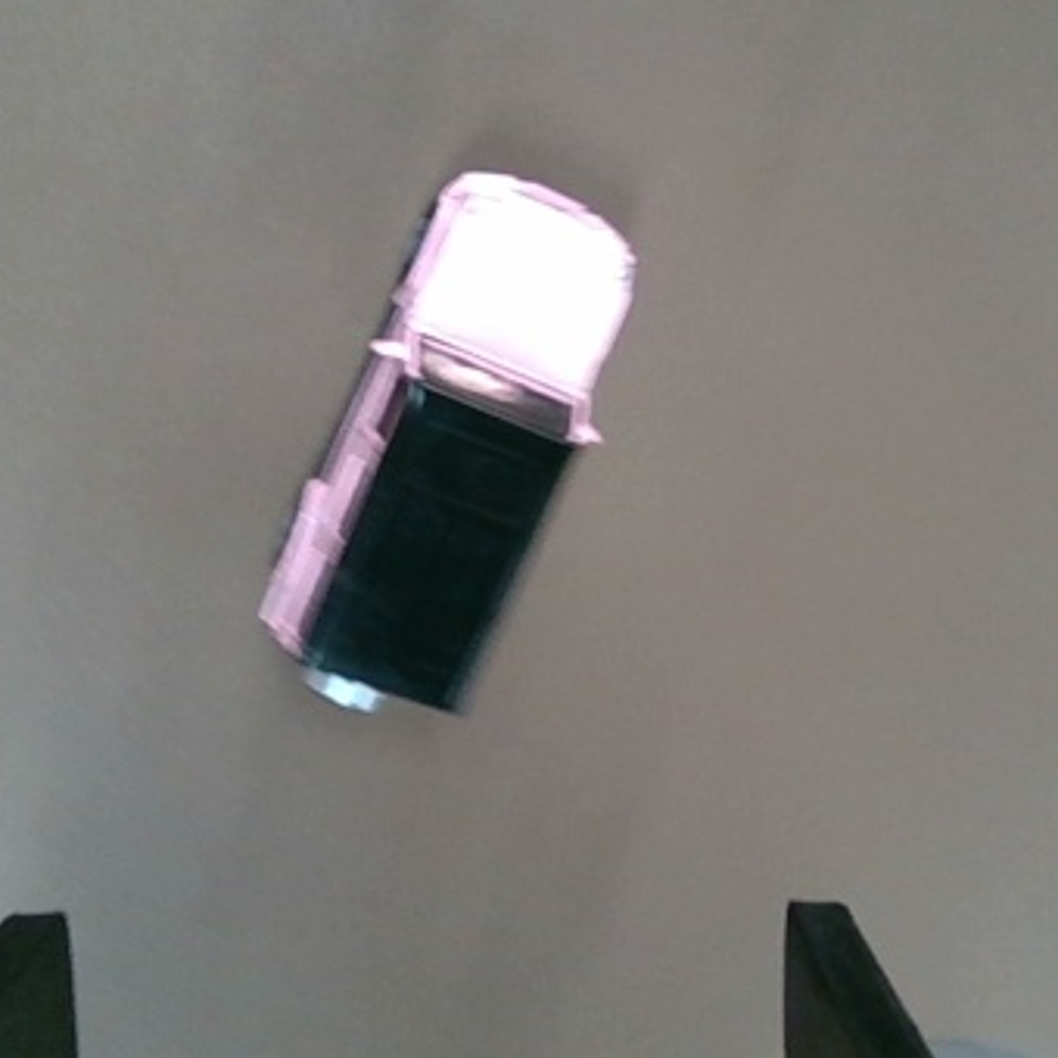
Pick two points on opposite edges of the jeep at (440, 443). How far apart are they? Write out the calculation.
Actual size ≈ 5.6 cm
Opposite edges: (350, 403), (555, 495)
Size in pixels = √((555 − 350)² + (495 − 403)²) = 225 px
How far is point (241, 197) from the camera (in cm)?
29.4
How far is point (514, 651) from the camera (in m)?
0.337
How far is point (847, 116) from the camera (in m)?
0.320
